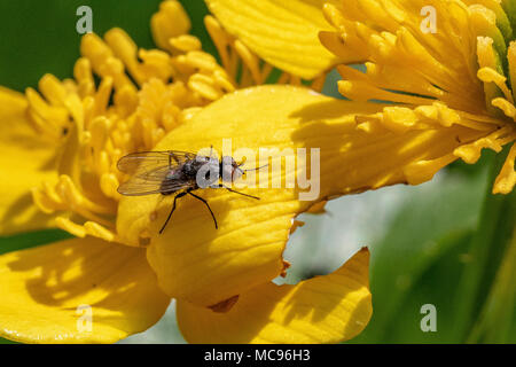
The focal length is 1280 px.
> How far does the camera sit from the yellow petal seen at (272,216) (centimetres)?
6.0 cm
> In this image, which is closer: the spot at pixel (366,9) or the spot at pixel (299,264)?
the spot at pixel (366,9)
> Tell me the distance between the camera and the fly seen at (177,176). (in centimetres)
6.3 cm
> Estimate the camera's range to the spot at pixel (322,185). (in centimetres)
6.0 cm
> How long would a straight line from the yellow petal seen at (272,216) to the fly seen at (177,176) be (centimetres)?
0.6 cm
